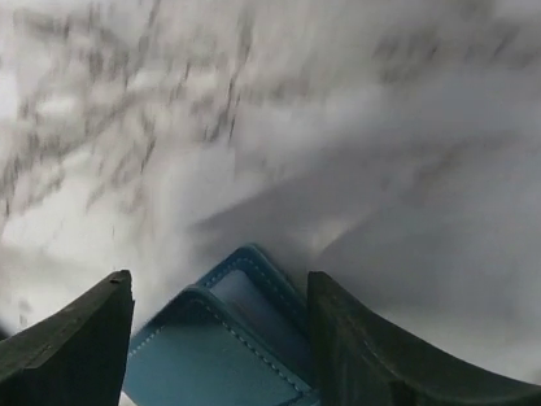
**Question:** Quick one: depth of point (251, 357)?
A: 256 mm B: 138 mm
**Answer:** B

**Question:** need distance point (100, 22) to point (252, 178)
A: 89 mm B: 62 mm C: 31 mm D: 44 mm
**Answer:** B

**Question:** Let me know how far beyond point (219, 33) point (252, 252) sits along the viewing direction.
A: 42 mm B: 20 mm C: 10 mm
**Answer:** B

**Question:** How far off is point (100, 22) from whoever took this picture?
A: 144 mm B: 78 mm
**Answer:** A

**Question:** What distance is point (121, 25) from the camera at?
A: 65 mm B: 30 mm C: 142 mm D: 14 mm
**Answer:** C

